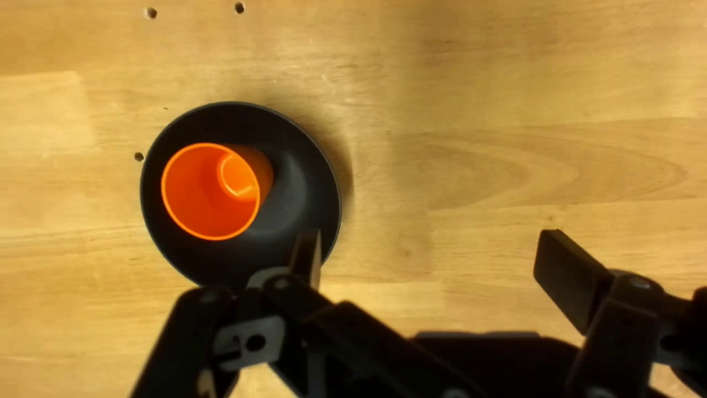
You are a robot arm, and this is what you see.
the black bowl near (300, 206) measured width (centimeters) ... 17.8
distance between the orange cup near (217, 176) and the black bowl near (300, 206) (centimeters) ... 8.7
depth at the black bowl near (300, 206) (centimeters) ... 41.2
